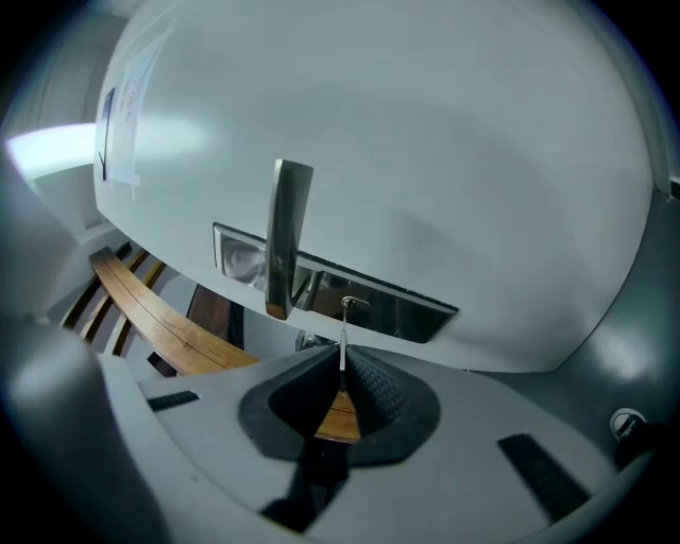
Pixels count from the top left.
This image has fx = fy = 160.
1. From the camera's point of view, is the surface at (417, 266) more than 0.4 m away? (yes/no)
no
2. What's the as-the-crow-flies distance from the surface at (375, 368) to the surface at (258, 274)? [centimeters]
19.8
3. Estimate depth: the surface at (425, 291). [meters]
0.189
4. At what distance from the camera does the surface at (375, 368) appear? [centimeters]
7.7
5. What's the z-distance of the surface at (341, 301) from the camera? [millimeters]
210
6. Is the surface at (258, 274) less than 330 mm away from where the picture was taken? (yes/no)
yes
